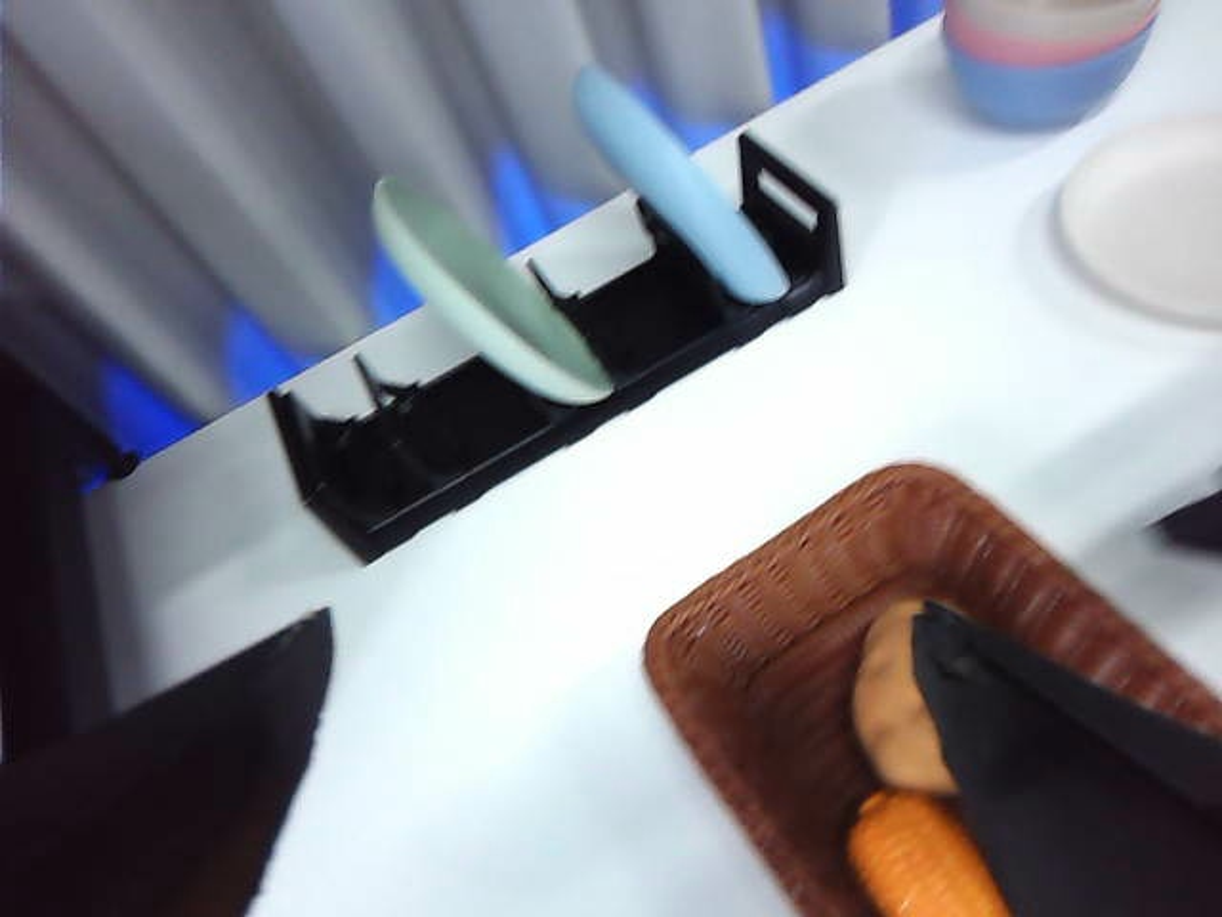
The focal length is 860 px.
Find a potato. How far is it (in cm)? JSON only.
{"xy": [894, 698], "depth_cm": 39.6}
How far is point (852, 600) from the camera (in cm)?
49.4
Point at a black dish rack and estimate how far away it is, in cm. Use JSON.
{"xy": [552, 411], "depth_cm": 60.6}
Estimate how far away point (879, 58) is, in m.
0.813
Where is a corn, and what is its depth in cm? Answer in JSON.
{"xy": [927, 858], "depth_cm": 36.1}
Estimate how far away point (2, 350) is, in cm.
62.5
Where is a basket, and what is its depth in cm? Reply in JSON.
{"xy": [745, 648], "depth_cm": 47.6}
